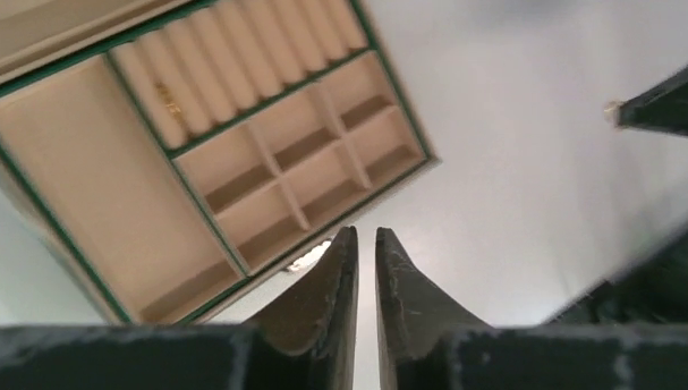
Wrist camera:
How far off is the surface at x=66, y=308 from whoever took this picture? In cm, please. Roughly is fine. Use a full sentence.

The range from the camera to the surface at x=66, y=308 is 32 centimetres.

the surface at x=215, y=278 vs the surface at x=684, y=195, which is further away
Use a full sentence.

As for the surface at x=215, y=278 and the surface at x=684, y=195, the farther away is the surface at x=684, y=195.

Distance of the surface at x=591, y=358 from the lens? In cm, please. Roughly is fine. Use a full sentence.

The photo places the surface at x=591, y=358 at a depth of 3 centimetres.

